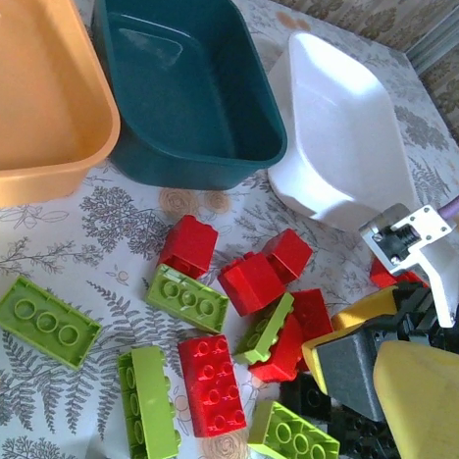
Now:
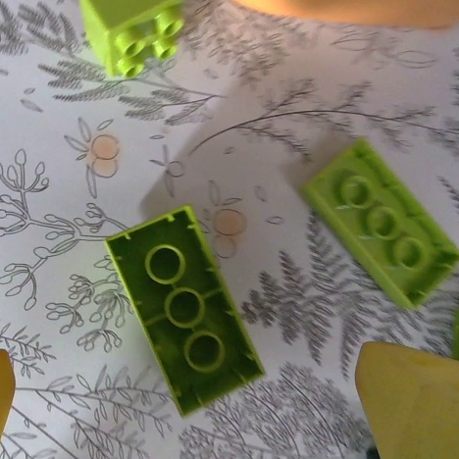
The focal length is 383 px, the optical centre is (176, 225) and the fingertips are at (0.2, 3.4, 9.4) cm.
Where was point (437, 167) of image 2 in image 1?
[84, 275]
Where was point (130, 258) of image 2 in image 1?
out of view
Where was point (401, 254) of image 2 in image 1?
[63, 337]
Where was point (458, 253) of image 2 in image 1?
[98, 325]
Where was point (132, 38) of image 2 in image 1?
out of view
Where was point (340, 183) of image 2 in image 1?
[13, 306]
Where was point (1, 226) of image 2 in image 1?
out of view
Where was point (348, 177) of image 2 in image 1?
[17, 301]
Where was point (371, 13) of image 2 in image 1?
[18, 196]
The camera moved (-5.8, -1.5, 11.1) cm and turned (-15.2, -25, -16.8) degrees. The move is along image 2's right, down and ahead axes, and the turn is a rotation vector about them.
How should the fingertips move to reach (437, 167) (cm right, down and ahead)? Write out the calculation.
Match in image 1: (84, 275)
Lens distortion: small
With the camera's turn undone = (84, 275) rotated by (15.2, 25, 16.8) degrees = (257, 169)
Disparity in x = 257 - 437 = -180 px
Pixels from centre = 257 - 176 = 81 px
Depth = (focal length * move right - pixels from centre * move ahead) / disparity = (383 * (-5.8) - 81 * 11.1) / (-180) = (-2221.4 - 899.1) / (-180) = -3120.5 / (-180) = 17.3 cm
Right of the camera = (x - centre x) * depth / focal length = (437 - 176) * 17.3 / 383 = 11.8 cm
Down from the camera = (y - centre y) * depth / focal length = (167 - 225) * 17.3 / 383 = -2.6 cm
Offset = (right, down, depth) - fingertips = (11.8, -2.6, 17.3) - (0.2, 3.4, 9.4) = (11.6, -6.0, 7.9) cm
Between the fingers? no
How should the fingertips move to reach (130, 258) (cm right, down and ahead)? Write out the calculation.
Match in image 1: out of view, so can't triangulate
Depth ≈ 13.2 cm
Right of the camera = (x - centre x) * depth / focal length = (130 - 176) * 13.2 / 383 = -1.6 cm
Down from the camera = (y - centre y) * depth / focal length = (258 - 225) * 13.2 / 383 = 1.1 cm
Offset = (right, down, depth) - fingertips = (-1.6, 1.1, 13.2) - (0.2, 3.4, 9.4) = (-1.8, -2.3, 3.8) cm
Between the fingers? no
